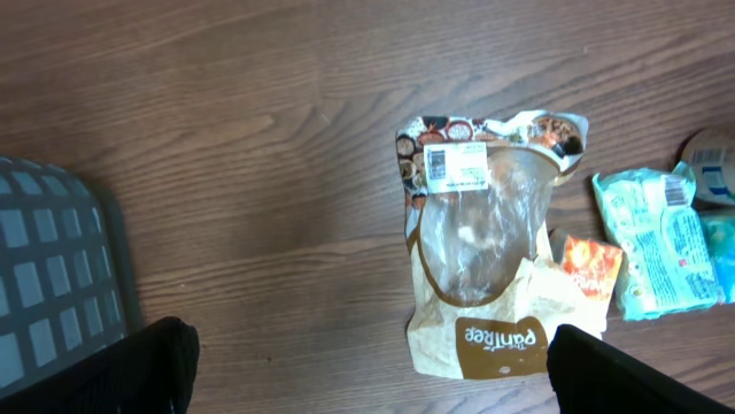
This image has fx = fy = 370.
<question>Gripper needs to go left or right to reach the white label @ (455, 161)?</question>
<answer>Right.</answer>
<question>Gripper needs to go left or right to reach the packet @ (667, 283)?</question>
<answer>Right.</answer>
<question>how far ahead along the gripper direction is the white label @ (455, 161)
Use cm.</question>
<answer>21.0 cm.</answer>
<question>How much distance separates the camera from the packet @ (667, 283) (cm)?</question>
<answer>29.4 cm.</answer>
